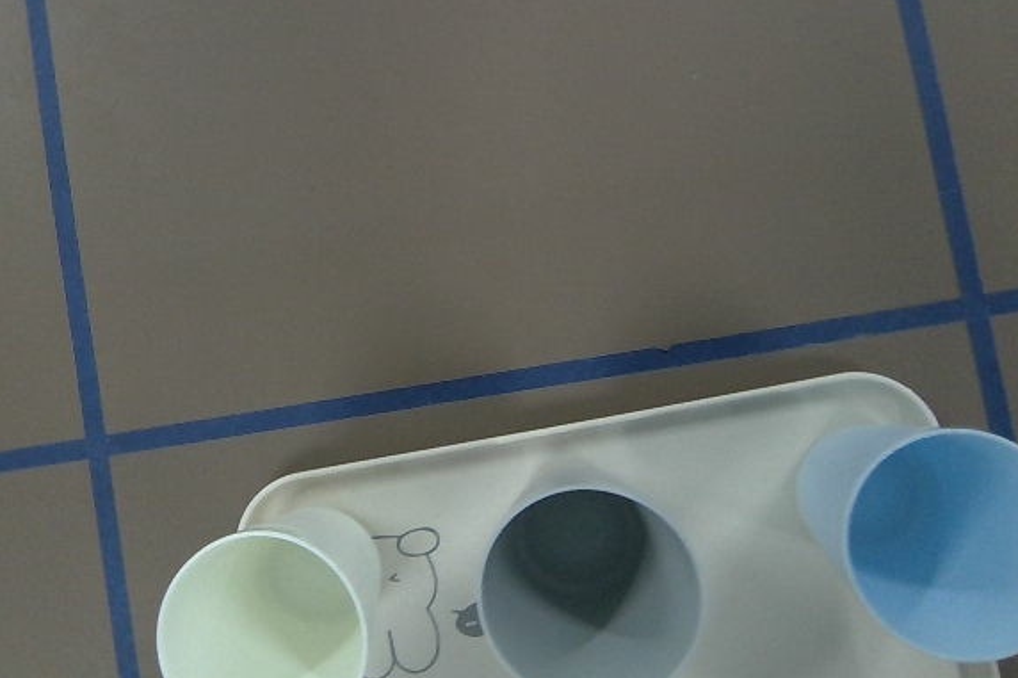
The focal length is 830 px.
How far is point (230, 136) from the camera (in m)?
0.393
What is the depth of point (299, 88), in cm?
39.1
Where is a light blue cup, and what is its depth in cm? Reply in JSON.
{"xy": [913, 509], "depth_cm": 34.5}
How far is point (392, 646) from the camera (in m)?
0.371
